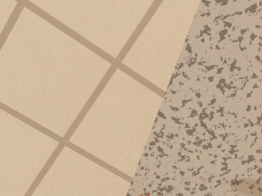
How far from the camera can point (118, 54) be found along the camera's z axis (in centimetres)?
14.2

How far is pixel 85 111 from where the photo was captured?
0.149 meters

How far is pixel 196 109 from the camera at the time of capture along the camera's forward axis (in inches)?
5.88

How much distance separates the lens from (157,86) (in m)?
0.146

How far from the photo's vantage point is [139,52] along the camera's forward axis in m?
0.142
